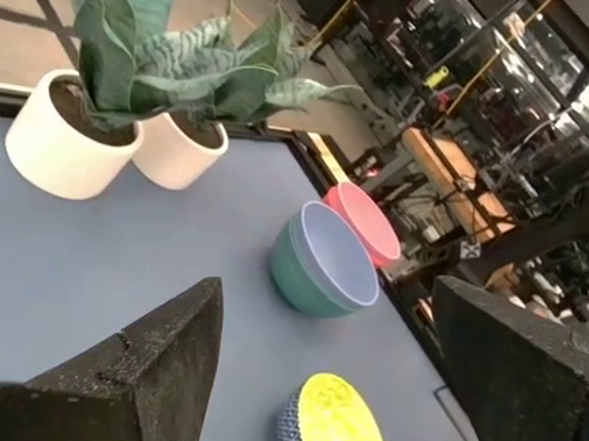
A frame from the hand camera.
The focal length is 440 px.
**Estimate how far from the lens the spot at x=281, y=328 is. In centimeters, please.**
52.4

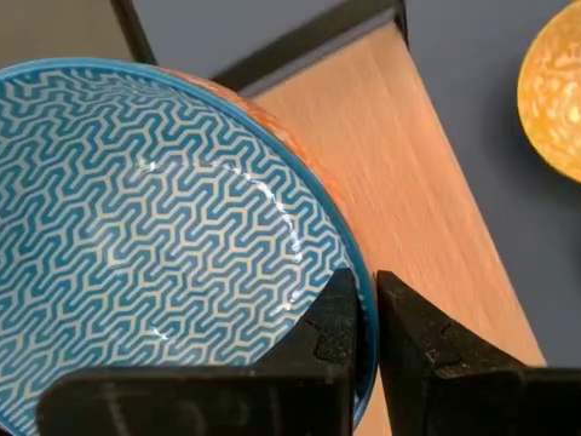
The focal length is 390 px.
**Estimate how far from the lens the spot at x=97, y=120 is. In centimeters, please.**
12.6

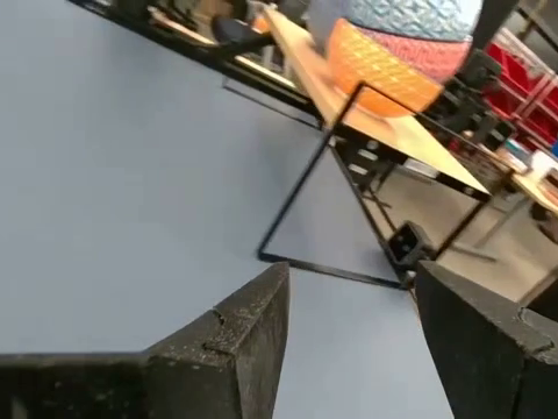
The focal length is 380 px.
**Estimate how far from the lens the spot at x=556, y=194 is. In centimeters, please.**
219.8

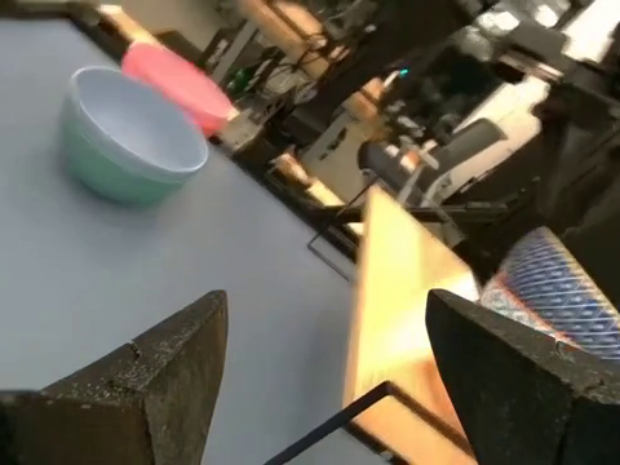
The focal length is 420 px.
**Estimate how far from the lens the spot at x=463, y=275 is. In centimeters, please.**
57.5

